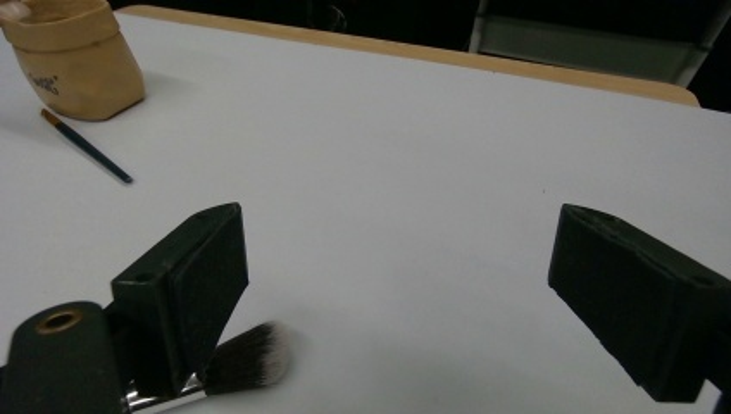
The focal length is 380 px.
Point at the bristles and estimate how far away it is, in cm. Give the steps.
Pixel: (245, 356)
Edges: (239, 334), (252, 388)
Size in the image = √((252 − 239)² + (388 − 334)²) = 56 px
Actual size ≈ 2.1 cm
Distance = focal length × actual size / size in the image = 380 × 2.1 / 56 = 14.2 cm
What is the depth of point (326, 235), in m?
0.21
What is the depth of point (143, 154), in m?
0.27
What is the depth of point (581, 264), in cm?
8.6
